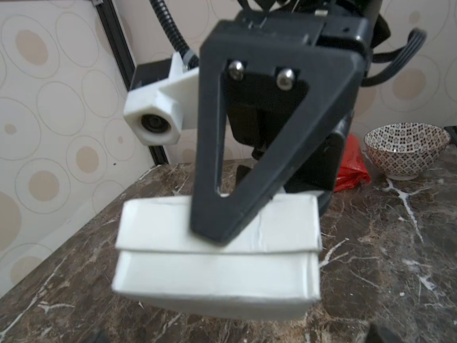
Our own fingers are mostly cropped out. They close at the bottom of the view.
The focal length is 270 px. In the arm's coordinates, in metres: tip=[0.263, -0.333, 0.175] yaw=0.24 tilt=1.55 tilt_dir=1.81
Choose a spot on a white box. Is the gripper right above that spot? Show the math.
White box: at (214, 283)
Going straight down, the gripper lands at: (238, 340)
Gap right in the picture ≈ -0.003 m
Gap up in the picture ≈ 0.007 m
Picture right, in the arm's axes = (cos(yaw), sin(yaw)) = (cos(0.24), sin(0.24)) = (0.971, 0.238)
Picture up, in the arm's axes = (-sin(yaw), cos(yaw)) = (-0.238, 0.971)
Move = gap right * picture right + gap up * picture up = -0.003 * (0.971, 0.238) + 0.007 * (-0.238, 0.971) = (-0.005, 0.006) m
Target = tip + move = (0.263, -0.333) + (-0.005, 0.006) = (0.258, -0.327) m
Distance to move = sqrt((-0.005)^2 + 0.006^2) = 0.008 m
Lined up (within 0.02 m)? 0.008 < 0.02, so yes
